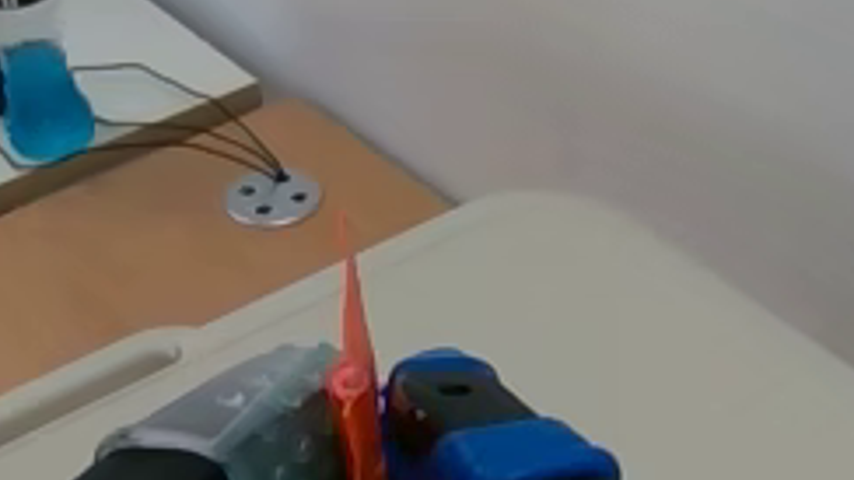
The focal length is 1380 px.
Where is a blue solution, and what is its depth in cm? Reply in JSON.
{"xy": [47, 113], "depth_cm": 108.4}
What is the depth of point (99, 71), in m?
1.190
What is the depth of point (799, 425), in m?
0.568
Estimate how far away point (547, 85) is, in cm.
90.5
